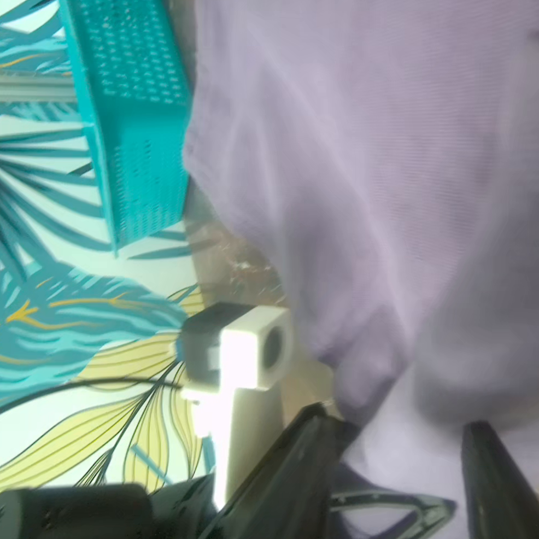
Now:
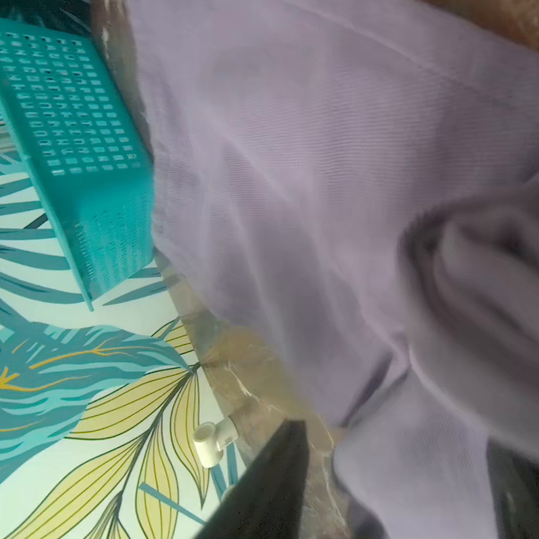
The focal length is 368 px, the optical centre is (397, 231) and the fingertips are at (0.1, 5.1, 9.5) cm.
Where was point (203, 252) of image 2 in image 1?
[225, 169]
